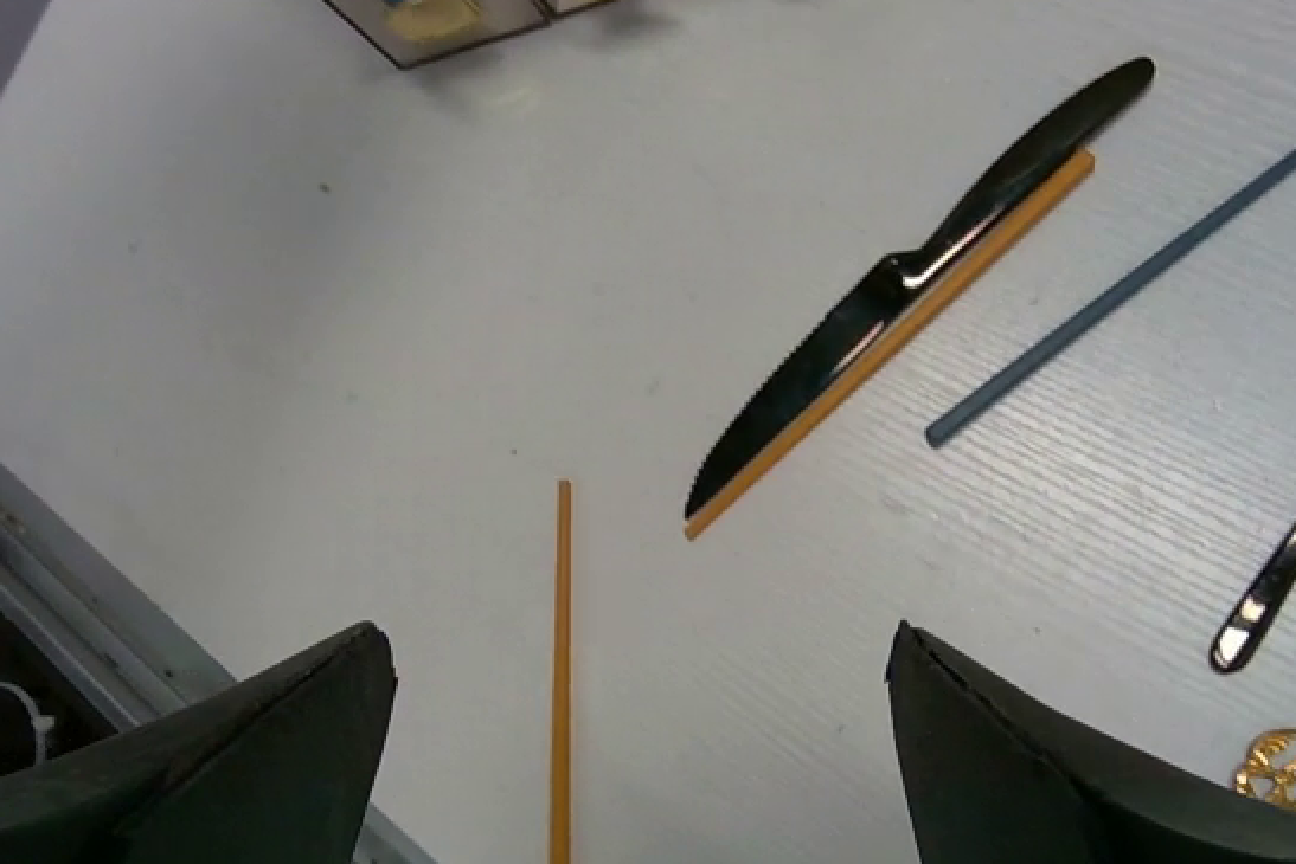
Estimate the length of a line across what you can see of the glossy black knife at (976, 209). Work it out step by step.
Actual size ≈ 20.4 cm
Edges: (697, 473), (1136, 59)
Size in pixels = √((1136 - 697)² + (473 - 59)²) = 603 px
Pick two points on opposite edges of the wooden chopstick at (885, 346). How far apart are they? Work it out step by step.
Actual size ≈ 18.9 cm
Edges: (685, 532), (1091, 155)
Size in pixels = √((1091 - 685)² + (532 - 155)²) = 554 px
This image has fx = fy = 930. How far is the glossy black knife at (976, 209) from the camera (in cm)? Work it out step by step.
Distance = focal length · actual size / size in pixels = 930 · 20.4 / 603 = 31.5 cm
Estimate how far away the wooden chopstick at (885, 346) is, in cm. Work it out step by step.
Distance = focal length · actual size / size in pixels = 930 · 18.9 / 554 = 31.7 cm
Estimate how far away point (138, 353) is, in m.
0.460
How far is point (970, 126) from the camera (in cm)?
32.8
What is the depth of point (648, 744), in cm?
34.0
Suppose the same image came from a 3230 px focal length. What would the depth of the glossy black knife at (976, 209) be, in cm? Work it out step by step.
Distance = focal length · actual size / size in pixels = 3230 · 20.4 / 603 = 109.3 cm
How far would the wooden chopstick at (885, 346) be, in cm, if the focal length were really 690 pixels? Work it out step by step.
Distance = focal length · actual size / size in pixels = 690 · 18.9 / 554 = 23.5 cm
